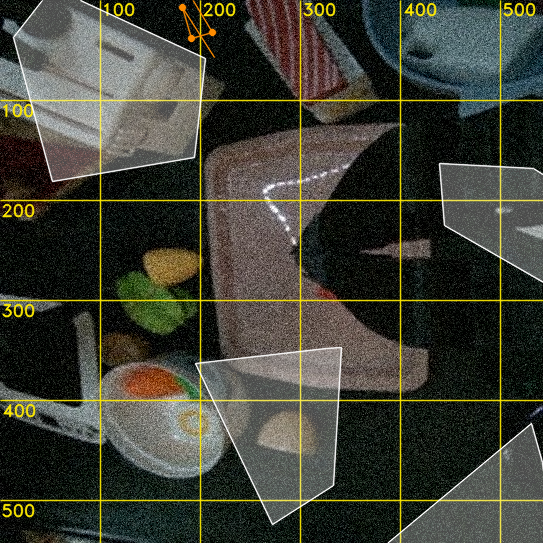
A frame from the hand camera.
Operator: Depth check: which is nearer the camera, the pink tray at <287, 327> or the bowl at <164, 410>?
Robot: the pink tray
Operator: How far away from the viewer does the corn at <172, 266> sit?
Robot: about 0.312 meters
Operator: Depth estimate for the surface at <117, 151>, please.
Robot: about 0.240 meters
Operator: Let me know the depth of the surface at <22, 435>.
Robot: about 0.499 meters
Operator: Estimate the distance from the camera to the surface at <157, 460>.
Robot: about 0.323 meters
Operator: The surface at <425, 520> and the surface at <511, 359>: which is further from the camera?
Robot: the surface at <425, 520>
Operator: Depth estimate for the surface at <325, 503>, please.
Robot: about 0.318 meters
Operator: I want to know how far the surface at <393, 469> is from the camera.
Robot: about 0.287 meters
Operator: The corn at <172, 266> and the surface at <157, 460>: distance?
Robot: about 0.191 meters
